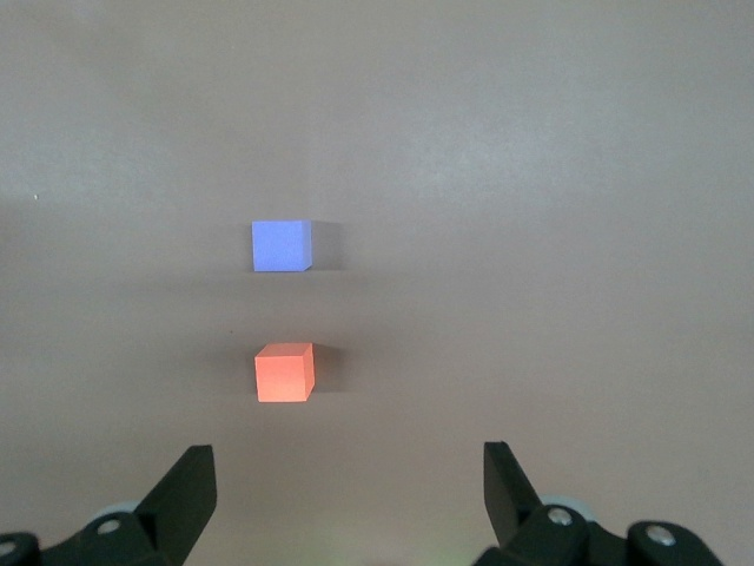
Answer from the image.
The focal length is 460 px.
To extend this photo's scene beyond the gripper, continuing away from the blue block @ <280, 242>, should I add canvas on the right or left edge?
right
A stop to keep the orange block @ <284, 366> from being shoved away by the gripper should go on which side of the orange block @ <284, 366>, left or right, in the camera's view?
left
